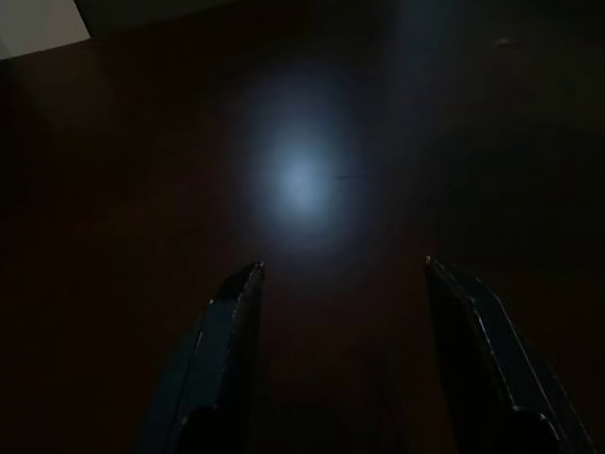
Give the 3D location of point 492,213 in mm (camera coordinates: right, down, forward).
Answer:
(108, -7, 239)

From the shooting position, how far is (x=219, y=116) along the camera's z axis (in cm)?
33.9

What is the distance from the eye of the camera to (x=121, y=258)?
246 millimetres

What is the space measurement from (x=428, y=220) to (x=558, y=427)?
0.19 metres

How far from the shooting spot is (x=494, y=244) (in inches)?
8.83

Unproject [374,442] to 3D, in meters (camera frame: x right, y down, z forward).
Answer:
(0.026, 0.079, 0.156)

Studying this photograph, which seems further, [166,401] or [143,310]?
[143,310]

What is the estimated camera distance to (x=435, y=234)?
0.768 feet

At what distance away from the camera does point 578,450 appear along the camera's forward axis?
0.06m

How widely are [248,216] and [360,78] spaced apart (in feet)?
0.57

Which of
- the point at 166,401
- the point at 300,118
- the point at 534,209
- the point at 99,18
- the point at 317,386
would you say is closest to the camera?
the point at 166,401

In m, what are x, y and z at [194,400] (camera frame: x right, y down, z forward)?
(-0.017, 0.027, 0.068)

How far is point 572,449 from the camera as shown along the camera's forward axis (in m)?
0.06

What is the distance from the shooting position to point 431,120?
0.31 m

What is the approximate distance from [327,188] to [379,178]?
0.03 m

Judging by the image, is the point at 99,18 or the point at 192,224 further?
the point at 99,18

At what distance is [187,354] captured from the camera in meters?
0.08

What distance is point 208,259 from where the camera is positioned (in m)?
0.24

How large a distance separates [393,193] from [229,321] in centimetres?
19.4

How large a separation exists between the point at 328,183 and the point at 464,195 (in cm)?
8.3

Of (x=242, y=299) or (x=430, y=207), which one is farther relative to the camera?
(x=430, y=207)

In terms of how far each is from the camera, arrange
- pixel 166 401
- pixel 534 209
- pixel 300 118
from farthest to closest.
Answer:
pixel 300 118
pixel 534 209
pixel 166 401

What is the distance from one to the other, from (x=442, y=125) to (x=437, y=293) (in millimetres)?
231
